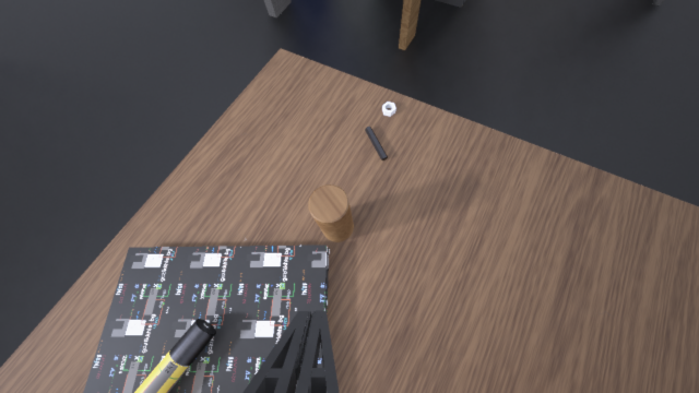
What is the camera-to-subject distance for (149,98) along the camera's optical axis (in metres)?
1.582

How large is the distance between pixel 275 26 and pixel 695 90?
2.312m

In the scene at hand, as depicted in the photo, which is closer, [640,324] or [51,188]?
[640,324]

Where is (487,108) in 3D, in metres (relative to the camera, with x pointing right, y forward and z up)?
(0.714, 1.388, 0.454)

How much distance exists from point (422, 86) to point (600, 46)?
1.019 meters

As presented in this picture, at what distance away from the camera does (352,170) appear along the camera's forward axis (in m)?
0.270

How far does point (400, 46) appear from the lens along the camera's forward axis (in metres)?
1.571

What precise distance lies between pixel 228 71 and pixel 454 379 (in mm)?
1860

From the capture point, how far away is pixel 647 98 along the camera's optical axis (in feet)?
4.406

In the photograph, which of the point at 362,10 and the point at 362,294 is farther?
the point at 362,10

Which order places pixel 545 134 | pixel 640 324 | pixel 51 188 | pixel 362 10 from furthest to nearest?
pixel 362 10, pixel 51 188, pixel 545 134, pixel 640 324

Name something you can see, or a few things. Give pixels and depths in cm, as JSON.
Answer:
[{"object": "nut", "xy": [389, 106], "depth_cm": 29.4}, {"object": "book", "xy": [214, 295], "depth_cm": 22.0}, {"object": "battery", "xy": [178, 358], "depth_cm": 18.8}, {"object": "cylinder", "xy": [332, 212], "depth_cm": 18.8}]

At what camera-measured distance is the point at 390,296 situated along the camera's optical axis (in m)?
0.223

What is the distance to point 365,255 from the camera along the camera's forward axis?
0.237 metres

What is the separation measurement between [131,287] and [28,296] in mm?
1602

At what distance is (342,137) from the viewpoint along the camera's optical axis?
286mm

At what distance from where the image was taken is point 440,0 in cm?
170.8

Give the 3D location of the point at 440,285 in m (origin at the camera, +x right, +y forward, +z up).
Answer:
(0.076, 0.224, -0.074)
